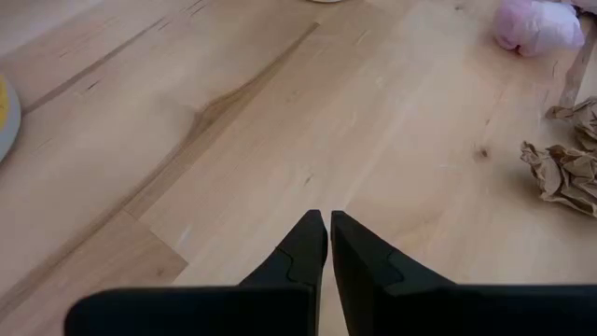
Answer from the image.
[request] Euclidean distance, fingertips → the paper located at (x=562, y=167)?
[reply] 14 cm
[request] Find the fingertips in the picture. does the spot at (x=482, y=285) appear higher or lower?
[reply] lower
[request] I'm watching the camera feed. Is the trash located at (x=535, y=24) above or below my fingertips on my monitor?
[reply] above
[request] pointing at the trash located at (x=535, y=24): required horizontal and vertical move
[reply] 15 cm right, 8 cm up
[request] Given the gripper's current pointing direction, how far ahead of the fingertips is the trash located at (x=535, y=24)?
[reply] 13 cm
